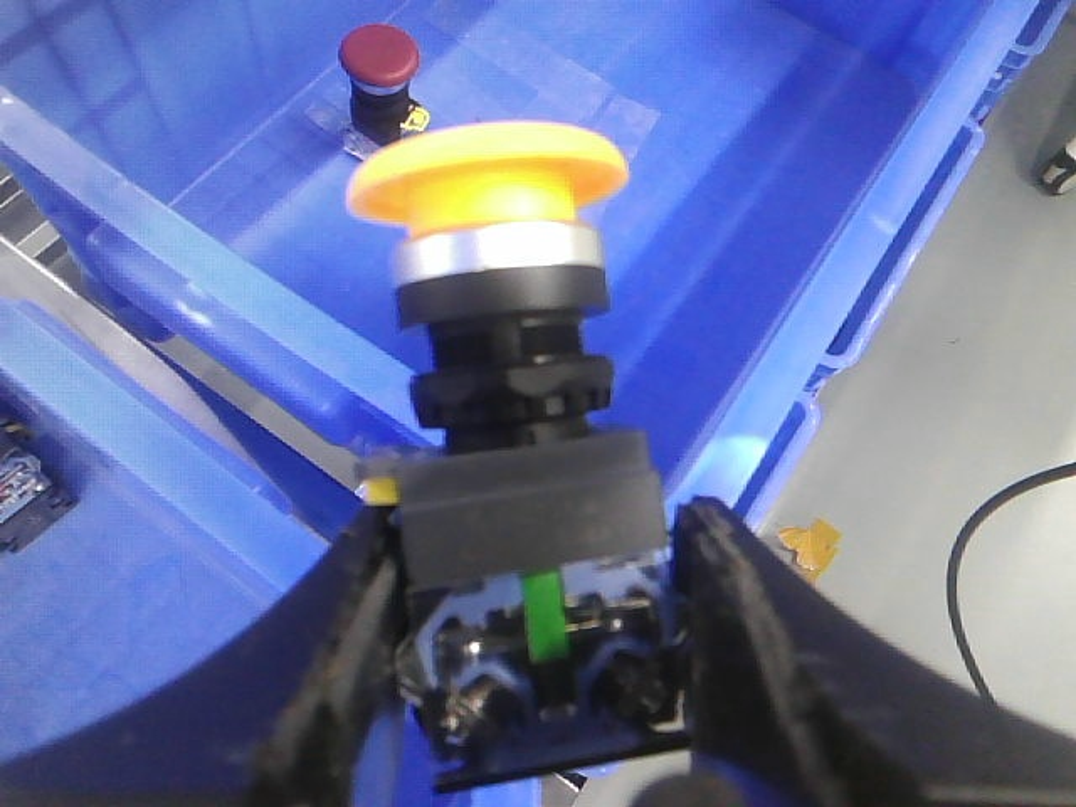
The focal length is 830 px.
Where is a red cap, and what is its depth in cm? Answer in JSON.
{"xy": [379, 54], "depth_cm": 43.6}
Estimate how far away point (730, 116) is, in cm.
50.3
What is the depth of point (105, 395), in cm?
24.8
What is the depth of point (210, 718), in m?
0.063
